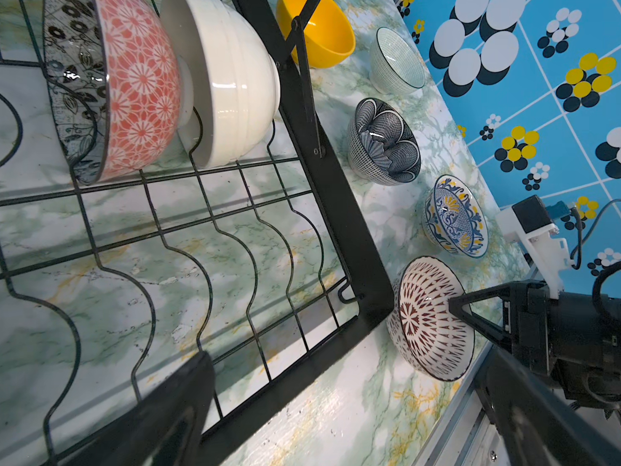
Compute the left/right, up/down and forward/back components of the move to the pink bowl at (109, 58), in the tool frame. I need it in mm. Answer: left: 111 mm / up: 86 mm / forward: 85 mm
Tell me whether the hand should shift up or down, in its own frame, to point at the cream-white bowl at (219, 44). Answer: up
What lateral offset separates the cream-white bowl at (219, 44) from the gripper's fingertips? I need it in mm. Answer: left: 77 mm
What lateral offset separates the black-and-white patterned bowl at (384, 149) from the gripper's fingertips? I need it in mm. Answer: right: 55 mm
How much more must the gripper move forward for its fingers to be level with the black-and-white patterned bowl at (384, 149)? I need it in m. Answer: 0.328 m
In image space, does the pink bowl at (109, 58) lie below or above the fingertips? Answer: above
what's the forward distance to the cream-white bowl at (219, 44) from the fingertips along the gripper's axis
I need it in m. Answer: 0.132 m
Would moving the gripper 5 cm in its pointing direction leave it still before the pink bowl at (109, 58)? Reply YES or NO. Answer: YES
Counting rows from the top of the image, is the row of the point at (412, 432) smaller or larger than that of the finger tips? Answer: larger
